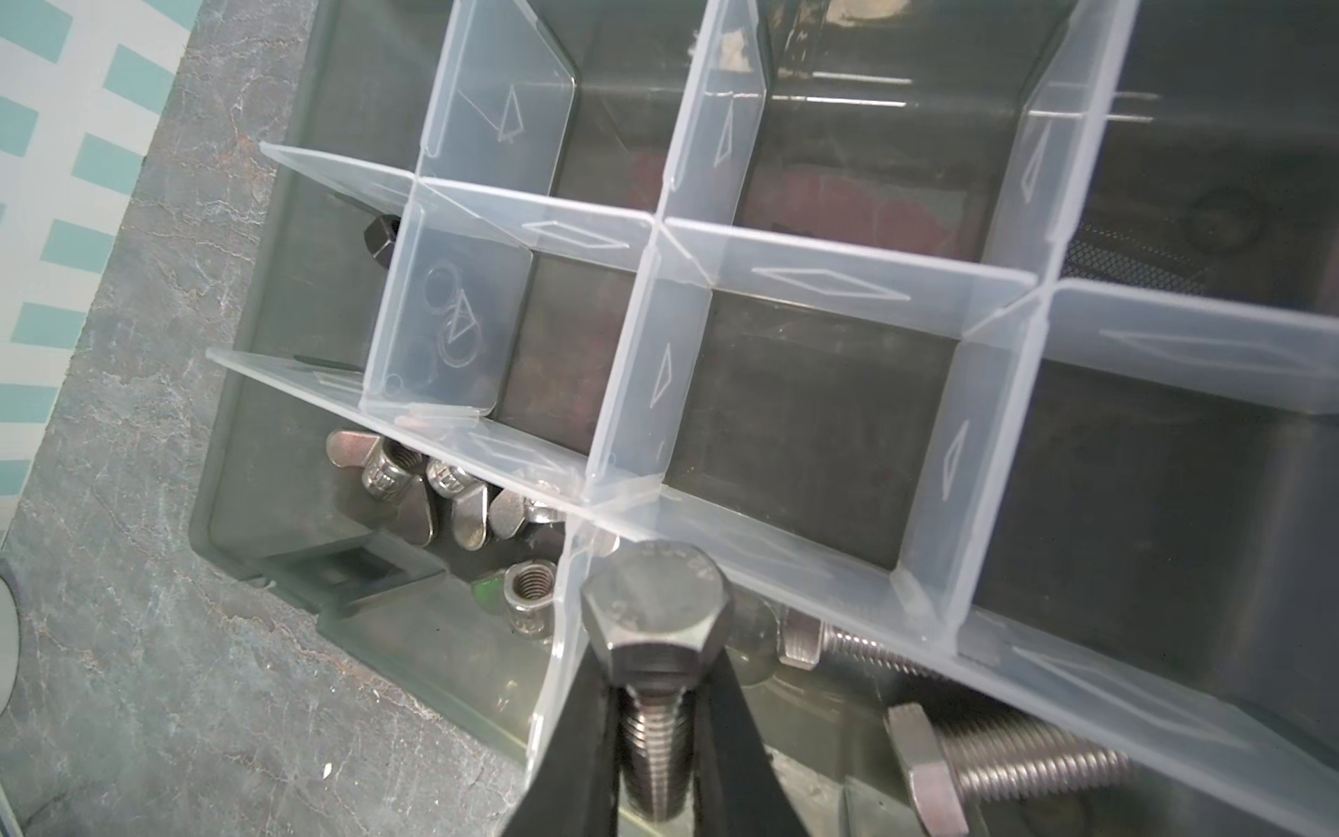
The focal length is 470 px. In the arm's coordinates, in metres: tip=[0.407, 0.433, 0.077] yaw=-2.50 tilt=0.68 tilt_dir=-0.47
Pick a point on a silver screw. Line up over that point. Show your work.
Silver screw: pixel (1011, 757)
Going straight down, the gripper lands at: (653, 669)
Offset right in the picture ≈ 0.072 m
Offset up in the picture ≈ -0.024 m
Picture right, in the arm's axes = (cos(yaw), sin(yaw)) = (cos(-2.50), sin(-2.50)) = (-0.801, -0.598)
Picture up, in the arm's axes = (-sin(yaw), cos(yaw)) = (0.598, -0.801)
Move = offset right × picture right + offset up × picture up = 0.072 × (-0.801, -0.598) + (-0.024) × (0.598, -0.801) = (-0.072, -0.024) m
Goal = tip + move = (0.407, 0.433) + (-0.072, -0.024) = (0.335, 0.409) m
Length of the move = √((-0.072)² + (-0.024)²) = 0.076 m
Lined up already (within 0.02 m)? 0.076 ≥ 0.02, so no
